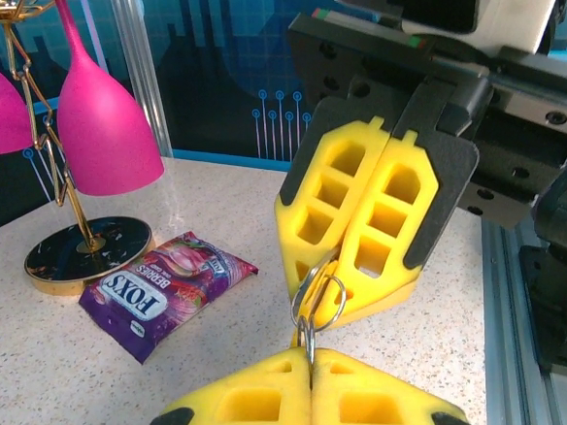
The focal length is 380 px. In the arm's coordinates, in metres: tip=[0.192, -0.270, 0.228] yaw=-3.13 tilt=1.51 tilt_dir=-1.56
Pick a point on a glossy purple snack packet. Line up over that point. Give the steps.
Glossy purple snack packet: at (139, 303)
Where the gripper would land: below the image
Offset right in the image ≈ -0.187 m
Offset up in the image ≈ 0.235 m
Image right, in the arm's axes = (cos(yaw), sin(yaw)) = (cos(-3.13), sin(-3.13)) = (-1.000, -0.012)
Image up, in the arm's axes = (-sin(yaw), cos(yaw)) = (0.012, -1.000)
Move = offset right × image right + offset up × image up = -0.187 × (-1.000, -0.012) + 0.235 × (0.012, -1.000) = (0.190, -0.233) m
Goal = tip + move = (0.192, -0.270) + (0.190, -0.233) = (0.382, -0.503) m
Distance to move = √(0.190² + (-0.233)²) = 0.301 m
Lined up before moving (within 0.02 m)? 0.301 ≥ 0.02, so no
